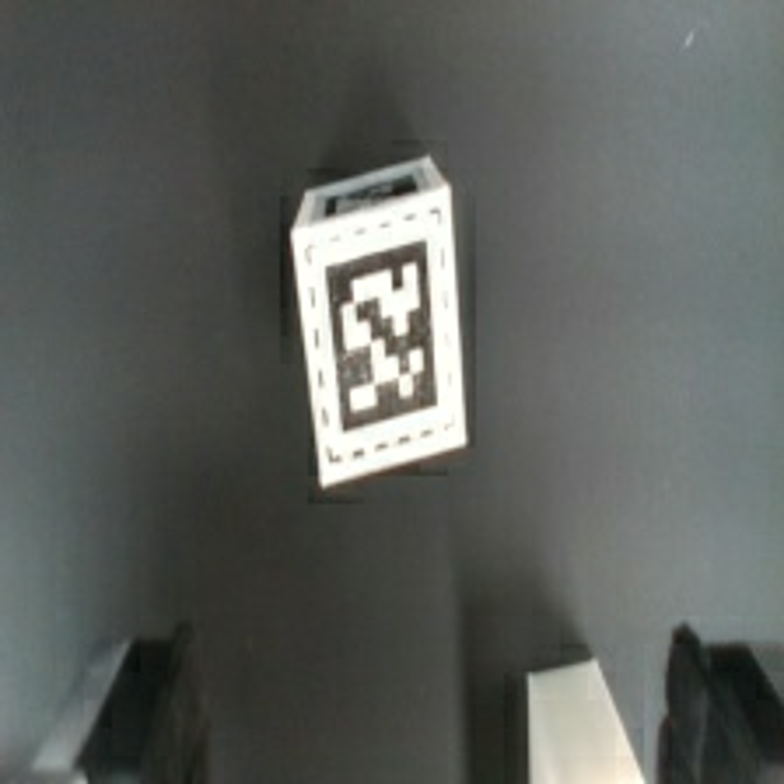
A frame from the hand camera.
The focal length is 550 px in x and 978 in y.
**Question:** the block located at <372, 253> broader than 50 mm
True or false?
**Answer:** false

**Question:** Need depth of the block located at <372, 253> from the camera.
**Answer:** about 0.105 m

